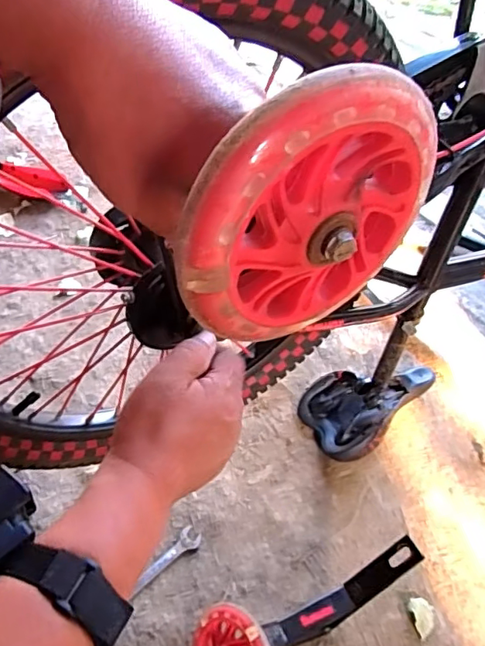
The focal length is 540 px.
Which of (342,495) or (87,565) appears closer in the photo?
(87,565)

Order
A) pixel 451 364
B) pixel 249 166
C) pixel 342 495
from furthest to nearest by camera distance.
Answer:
pixel 451 364
pixel 342 495
pixel 249 166

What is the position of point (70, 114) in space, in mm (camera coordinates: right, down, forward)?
(-67, -81, 200)

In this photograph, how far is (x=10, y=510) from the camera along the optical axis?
11.63 inches

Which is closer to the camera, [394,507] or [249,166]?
[249,166]

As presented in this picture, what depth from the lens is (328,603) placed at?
27.34 inches

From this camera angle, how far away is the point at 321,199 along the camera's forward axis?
18.4cm

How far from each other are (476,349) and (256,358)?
54.2cm

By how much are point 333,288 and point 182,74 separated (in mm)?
104

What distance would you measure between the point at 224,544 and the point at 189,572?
6.2 centimetres

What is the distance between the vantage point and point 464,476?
34.21 inches

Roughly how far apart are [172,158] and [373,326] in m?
0.86

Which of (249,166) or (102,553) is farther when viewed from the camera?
(102,553)

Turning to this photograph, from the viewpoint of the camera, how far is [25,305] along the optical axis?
3.193 feet

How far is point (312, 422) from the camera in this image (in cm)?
87.8

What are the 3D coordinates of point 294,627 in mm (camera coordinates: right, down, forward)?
(59, 360, 674)

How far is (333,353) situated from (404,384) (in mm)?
134

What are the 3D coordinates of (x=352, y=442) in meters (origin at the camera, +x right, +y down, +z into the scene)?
(0.160, 0.176, 0.833)

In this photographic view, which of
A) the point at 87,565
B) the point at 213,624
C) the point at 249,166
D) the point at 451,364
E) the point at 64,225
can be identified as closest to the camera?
the point at 249,166

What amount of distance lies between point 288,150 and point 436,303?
0.95 metres

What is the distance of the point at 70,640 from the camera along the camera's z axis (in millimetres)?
257

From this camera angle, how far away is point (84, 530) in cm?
29.7

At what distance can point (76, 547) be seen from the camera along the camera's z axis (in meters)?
0.29
